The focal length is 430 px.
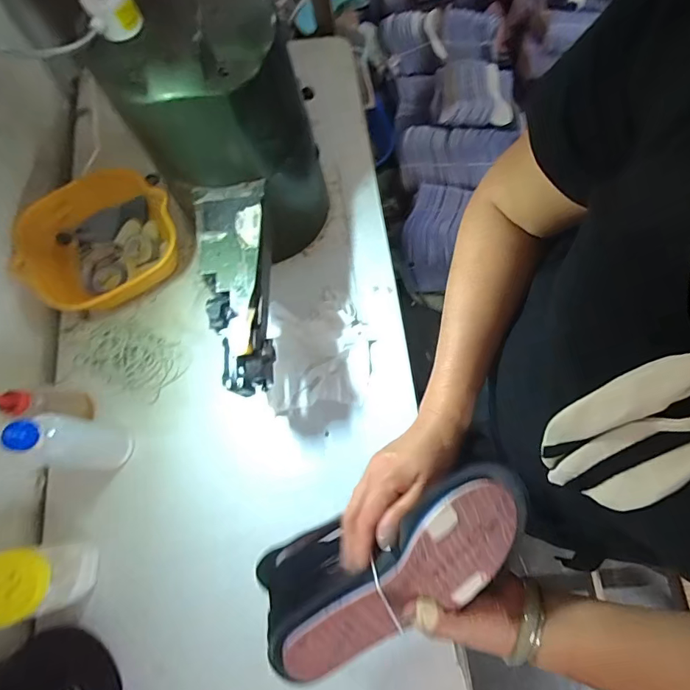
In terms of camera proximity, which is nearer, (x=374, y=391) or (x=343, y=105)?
(x=374, y=391)

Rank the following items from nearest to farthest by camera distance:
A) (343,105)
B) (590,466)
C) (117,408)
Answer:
(590,466) → (117,408) → (343,105)

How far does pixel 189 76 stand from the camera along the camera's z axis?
43.1 cm

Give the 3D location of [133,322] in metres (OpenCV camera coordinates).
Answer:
(-0.323, -0.037, 0.717)

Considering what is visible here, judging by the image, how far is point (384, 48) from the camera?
1447 millimetres

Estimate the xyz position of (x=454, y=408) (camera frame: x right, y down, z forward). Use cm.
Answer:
(10.1, 5.7, 38.2)

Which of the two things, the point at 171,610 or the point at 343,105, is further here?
the point at 343,105

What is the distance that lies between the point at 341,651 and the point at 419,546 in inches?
4.54

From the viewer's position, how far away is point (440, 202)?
1.220 metres

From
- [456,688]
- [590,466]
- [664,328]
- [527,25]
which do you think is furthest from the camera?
[527,25]

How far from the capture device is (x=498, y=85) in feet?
4.364

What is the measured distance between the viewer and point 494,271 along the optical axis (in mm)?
377

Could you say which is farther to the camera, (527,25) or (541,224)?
(527,25)

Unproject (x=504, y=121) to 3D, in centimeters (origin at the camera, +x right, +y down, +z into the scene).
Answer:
(51.5, -71.7, 130.4)

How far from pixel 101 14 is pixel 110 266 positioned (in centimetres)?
38.3

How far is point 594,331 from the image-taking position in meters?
0.345

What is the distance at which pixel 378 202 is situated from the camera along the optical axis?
73.0 cm

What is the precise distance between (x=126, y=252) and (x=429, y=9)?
1.451m

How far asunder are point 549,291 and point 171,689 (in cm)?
62.6

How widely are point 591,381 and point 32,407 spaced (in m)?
0.646

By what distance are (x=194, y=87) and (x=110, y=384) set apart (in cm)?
43.8

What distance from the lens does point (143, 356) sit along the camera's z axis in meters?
0.682

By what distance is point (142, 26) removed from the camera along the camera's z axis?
433mm
